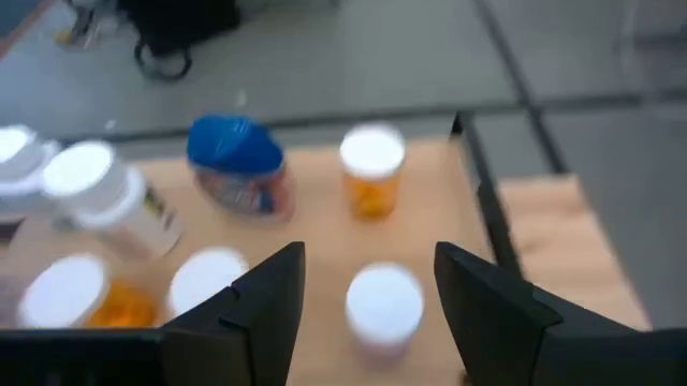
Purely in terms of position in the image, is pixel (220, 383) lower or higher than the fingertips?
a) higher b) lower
b
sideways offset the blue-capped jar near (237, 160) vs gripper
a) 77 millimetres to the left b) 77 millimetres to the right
a
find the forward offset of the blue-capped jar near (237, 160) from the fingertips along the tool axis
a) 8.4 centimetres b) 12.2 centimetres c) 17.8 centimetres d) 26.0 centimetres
b
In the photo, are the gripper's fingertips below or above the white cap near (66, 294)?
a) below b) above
b
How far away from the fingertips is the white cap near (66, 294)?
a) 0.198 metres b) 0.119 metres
a
